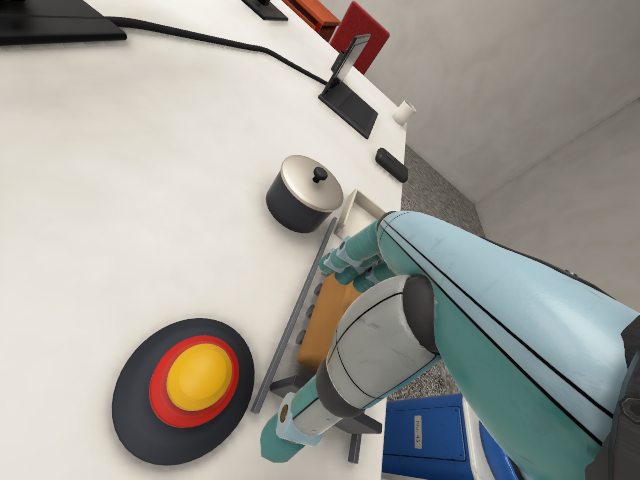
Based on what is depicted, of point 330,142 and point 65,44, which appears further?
point 330,142

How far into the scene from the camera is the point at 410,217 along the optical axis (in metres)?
0.119

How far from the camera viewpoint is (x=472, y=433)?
579 millimetres

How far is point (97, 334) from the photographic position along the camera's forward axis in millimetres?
229

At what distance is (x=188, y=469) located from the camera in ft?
0.703

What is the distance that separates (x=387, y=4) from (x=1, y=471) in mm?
4276

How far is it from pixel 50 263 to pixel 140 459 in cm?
19.9

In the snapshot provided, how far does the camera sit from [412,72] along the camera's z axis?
3329mm

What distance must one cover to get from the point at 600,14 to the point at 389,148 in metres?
3.733

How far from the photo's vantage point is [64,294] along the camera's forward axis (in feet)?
0.758

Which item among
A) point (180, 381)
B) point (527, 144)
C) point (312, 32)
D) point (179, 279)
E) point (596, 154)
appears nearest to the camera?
point (180, 381)

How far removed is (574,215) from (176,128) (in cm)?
382.0

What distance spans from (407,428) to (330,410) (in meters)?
0.815

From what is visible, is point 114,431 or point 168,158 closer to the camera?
point 114,431

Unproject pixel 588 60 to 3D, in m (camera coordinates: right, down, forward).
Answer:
(3.107, -2.077, 2.811)

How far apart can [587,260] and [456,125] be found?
7.627 feet

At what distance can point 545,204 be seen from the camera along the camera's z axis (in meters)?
3.077

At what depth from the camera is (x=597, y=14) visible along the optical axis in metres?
2.586

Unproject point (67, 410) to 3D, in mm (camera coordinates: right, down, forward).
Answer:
(-203, 137, 196)

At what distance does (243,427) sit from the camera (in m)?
0.251

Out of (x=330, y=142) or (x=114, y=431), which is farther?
(x=330, y=142)

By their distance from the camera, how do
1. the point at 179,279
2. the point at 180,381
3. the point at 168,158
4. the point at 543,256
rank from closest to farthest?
the point at 180,381, the point at 179,279, the point at 168,158, the point at 543,256

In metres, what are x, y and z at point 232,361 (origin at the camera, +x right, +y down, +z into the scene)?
(-0.087, 0.120, 0.241)
